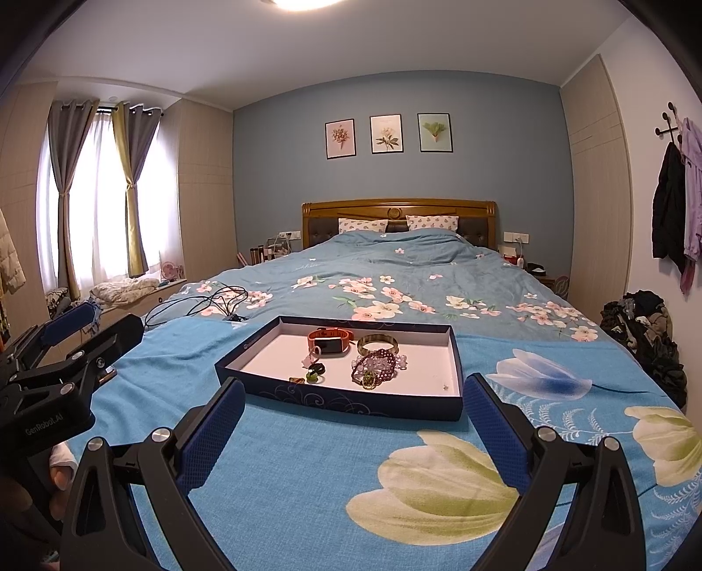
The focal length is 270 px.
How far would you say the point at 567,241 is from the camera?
189.9cm

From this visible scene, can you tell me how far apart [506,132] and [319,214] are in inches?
77.18

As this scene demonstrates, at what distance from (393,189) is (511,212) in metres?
1.102

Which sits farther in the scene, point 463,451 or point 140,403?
point 140,403

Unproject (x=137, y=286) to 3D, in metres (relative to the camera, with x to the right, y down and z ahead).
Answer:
(-1.807, -0.148, 1.728)

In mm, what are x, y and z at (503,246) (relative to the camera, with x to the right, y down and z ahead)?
(1357, -522, 2117)

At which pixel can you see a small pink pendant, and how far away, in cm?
(313, 355), 39.5 cm

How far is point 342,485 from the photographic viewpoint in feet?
0.596

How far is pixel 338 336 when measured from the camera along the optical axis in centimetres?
43.6

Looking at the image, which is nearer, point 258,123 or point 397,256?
point 397,256

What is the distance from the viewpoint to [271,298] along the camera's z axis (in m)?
1.049

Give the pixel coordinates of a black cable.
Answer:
(233, 318)

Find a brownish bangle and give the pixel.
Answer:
(377, 343)

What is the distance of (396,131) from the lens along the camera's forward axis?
207.0 cm

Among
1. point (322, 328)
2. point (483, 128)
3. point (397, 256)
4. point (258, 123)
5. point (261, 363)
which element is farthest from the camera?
point (258, 123)

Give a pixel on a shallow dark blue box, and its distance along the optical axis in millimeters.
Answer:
[334,398], 269 millimeters

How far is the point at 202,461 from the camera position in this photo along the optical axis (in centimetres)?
6.6

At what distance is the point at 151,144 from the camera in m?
1.787

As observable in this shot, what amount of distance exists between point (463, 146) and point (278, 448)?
2536 mm

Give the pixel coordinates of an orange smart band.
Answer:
(330, 338)

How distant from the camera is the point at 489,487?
158mm

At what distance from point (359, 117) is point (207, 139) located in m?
1.602
